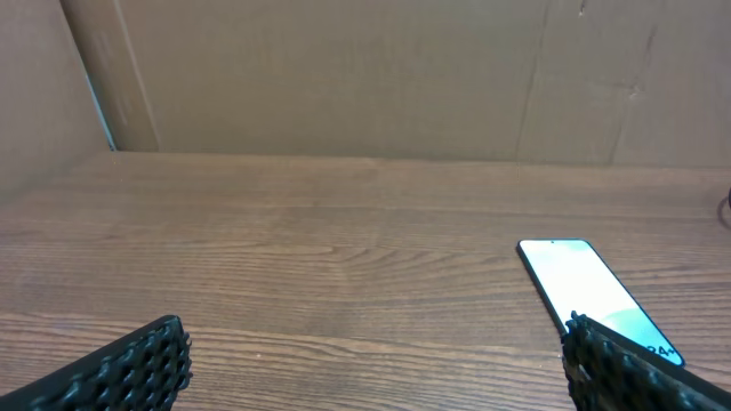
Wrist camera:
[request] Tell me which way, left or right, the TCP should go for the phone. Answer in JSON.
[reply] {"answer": "right"}
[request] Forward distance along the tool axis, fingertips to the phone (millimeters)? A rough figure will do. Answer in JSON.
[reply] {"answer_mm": 199}
